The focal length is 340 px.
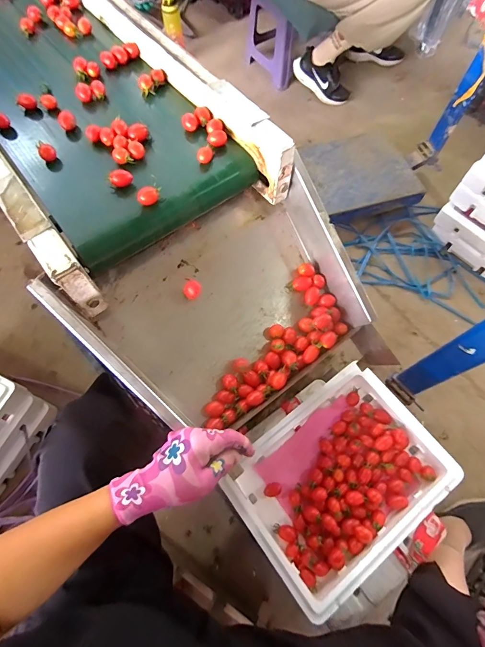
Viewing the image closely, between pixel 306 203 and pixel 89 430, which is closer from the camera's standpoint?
pixel 89 430

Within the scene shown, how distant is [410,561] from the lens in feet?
1.911

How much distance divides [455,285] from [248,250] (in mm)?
759

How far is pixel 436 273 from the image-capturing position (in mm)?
1029

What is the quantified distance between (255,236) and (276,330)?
0.167 metres

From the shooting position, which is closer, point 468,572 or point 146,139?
point 146,139

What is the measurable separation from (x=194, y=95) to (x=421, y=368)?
2.220ft

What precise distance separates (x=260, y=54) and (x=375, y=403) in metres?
1.448

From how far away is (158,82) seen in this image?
59.6 cm

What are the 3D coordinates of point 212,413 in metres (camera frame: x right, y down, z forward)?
(-0.046, 0.139, 0.523)

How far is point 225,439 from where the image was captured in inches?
15.35

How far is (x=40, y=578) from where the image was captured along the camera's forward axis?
12.35 inches

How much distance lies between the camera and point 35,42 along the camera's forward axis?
2.167 feet

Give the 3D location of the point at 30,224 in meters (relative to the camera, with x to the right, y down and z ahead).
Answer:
(-0.257, -0.121, 0.413)

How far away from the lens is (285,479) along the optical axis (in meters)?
0.641

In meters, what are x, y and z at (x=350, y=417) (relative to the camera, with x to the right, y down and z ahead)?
(0.201, 0.175, 0.634)

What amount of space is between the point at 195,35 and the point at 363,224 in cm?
116.5

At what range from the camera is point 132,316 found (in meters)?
0.521

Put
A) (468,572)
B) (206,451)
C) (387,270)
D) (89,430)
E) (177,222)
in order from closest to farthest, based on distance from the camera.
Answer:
(206,451)
(89,430)
(177,222)
(468,572)
(387,270)

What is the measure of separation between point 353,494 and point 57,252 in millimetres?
589

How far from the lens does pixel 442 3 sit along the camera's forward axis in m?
1.291

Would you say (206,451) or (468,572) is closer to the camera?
(206,451)

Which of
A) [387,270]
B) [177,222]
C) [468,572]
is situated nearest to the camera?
[177,222]
